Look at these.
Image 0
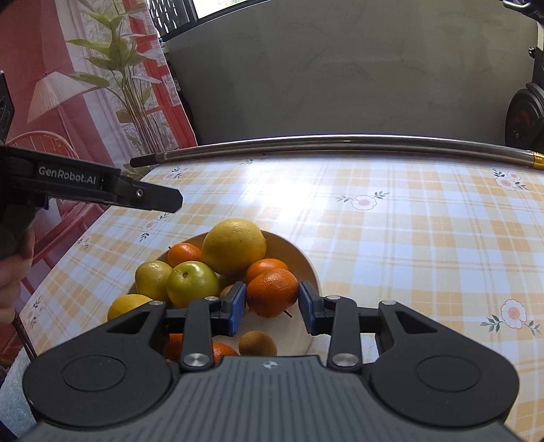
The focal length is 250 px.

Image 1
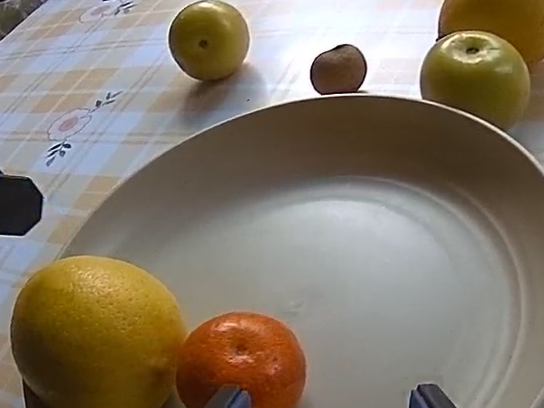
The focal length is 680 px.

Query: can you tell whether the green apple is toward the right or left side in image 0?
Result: left
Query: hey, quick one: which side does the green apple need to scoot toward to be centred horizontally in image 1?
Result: left
